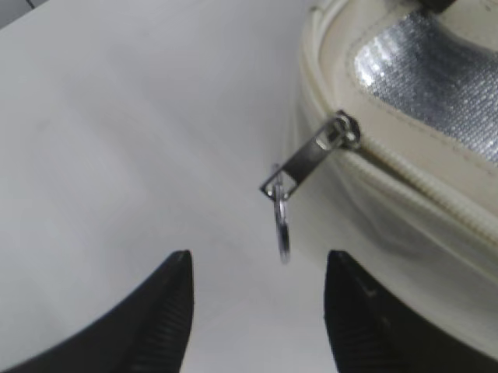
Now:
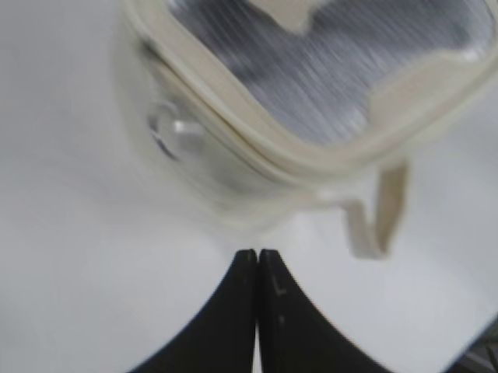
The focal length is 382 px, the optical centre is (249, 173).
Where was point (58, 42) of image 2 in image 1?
[195, 152]
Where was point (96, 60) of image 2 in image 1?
[238, 164]
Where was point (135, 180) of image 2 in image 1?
[318, 310]
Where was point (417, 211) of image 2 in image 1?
out of view
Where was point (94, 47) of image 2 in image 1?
[233, 149]
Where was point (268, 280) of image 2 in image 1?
on the gripper
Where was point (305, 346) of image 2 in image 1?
on the gripper
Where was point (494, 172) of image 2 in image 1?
out of view
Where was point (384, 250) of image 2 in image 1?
out of view
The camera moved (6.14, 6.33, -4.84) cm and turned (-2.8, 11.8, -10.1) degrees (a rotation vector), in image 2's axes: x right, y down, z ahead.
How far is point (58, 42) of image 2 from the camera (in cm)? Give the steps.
Match in image 1: (195, 152)
Lens distortion: small
Corrected for the turn = (195, 152) rotated by (2.8, -11.8, 10.1) degrees = (118, 115)
Shift in y = 115 - 42 = 73 px
Pixels from centre = 115 - 173 = -58 px
Depth = (focal length * move down - pixels from centre * move ahead) / shift = (382 * 6.33 - (-58) * (-4.84)) / 73 = (2418.06 - 280.72) / 73 = 2137.34 / 73 = 29.3 cm
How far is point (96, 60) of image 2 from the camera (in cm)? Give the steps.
Match in image 1: (238, 164)
Lens distortion: small
Corrected for the turn = (238, 164) rotated by (2.8, -11.8, 10.1) degrees = (161, 136)
Shift in y = 136 - 60 = 76 px
Pixels from centre = 136 - 173 = -37 px
Depth = (focal length * move down - pixels from centre * move ahead) / shift = (382 * 6.33 - (-37) * (-4.84)) / 76 = (2418.06 - 179.08) / 76 = 2238.98 / 76 = 29.5 cm
